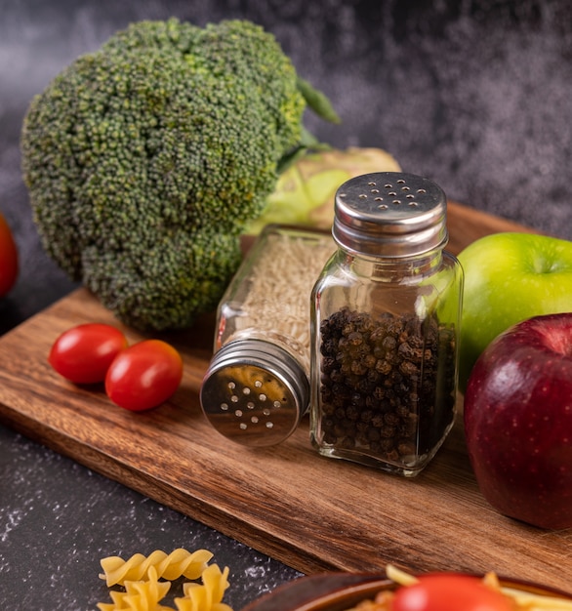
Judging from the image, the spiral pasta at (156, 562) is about 3.8 centimetres long.
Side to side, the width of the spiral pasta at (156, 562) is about 0.9 centimetres.
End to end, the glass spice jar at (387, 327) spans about 10.1 centimetres.
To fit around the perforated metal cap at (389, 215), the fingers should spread 3.6 centimetres.
